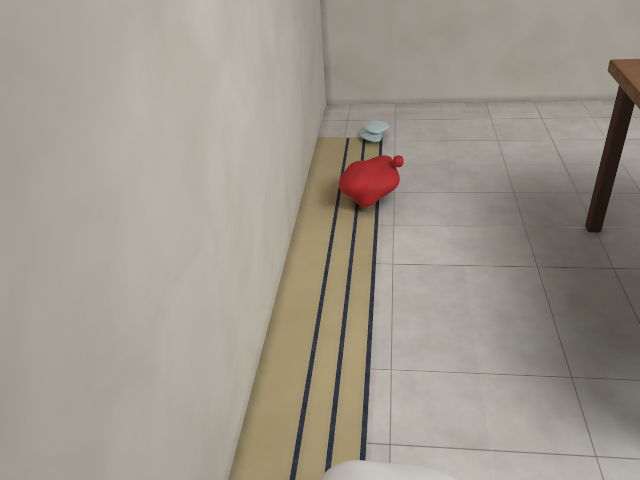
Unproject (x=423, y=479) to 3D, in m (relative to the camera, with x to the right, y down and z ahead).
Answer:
(0.261, 0.604, 1.469)

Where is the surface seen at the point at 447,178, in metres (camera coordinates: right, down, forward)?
(0.673, -0.324, 3.072)

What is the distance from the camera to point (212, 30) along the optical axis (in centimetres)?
150.5

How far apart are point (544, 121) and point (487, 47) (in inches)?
23.14

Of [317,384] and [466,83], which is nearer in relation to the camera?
[317,384]

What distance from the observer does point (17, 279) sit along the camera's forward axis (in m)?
0.74

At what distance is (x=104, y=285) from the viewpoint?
0.96 m

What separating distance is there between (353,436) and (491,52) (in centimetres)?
276.4

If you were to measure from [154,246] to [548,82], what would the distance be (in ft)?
10.85

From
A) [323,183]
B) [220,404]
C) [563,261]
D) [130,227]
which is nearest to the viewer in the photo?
[130,227]

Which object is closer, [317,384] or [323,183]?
[317,384]

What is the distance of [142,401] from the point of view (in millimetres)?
1114

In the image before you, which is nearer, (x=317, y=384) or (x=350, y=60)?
(x=317, y=384)

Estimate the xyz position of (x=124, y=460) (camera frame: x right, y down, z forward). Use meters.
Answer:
(-0.350, 0.395, 1.042)

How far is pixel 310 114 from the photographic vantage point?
3.27 meters

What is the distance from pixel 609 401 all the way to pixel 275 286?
4.123ft

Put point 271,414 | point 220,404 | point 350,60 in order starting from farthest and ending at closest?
point 350,60
point 271,414
point 220,404

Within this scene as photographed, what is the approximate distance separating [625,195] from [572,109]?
1.05m

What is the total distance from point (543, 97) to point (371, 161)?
1.60 metres

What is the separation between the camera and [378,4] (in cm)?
357.8

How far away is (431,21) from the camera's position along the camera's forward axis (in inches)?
141.81

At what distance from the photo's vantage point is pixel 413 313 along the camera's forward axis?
2245mm

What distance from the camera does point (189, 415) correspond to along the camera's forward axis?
137.5cm
